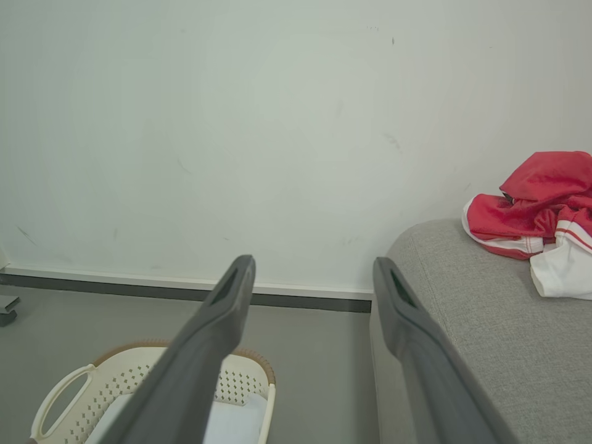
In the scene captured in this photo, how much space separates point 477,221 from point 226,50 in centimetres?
50.2

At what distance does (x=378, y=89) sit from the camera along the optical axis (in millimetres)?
541

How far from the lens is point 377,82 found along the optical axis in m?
0.537

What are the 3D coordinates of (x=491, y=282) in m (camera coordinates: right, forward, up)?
(0.219, 0.314, -0.067)

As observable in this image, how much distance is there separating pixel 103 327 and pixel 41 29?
64.0 cm

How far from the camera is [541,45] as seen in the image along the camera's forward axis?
46.9 centimetres

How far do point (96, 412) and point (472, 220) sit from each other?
2.077 ft

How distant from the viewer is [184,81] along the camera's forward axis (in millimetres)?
587

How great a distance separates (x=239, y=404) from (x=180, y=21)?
26.65 inches

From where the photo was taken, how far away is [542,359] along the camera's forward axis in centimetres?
22.0

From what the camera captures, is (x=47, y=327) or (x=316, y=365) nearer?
(x=316, y=365)

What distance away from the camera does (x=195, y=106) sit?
0.604m

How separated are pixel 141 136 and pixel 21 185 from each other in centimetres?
36.5

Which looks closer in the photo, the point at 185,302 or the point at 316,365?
the point at 316,365

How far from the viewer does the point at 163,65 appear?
58.0cm

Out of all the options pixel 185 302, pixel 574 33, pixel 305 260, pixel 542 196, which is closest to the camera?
pixel 542 196

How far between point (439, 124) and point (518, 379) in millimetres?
463

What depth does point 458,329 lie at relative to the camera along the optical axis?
278mm

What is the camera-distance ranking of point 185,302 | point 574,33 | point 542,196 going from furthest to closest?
1. point 185,302
2. point 574,33
3. point 542,196

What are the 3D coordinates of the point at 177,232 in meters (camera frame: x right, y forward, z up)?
(-0.285, 0.737, -0.025)

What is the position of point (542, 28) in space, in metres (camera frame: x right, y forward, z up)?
(0.400, 0.460, 0.318)

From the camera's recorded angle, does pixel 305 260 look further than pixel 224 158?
Yes

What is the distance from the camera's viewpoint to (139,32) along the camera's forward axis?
56.2 cm
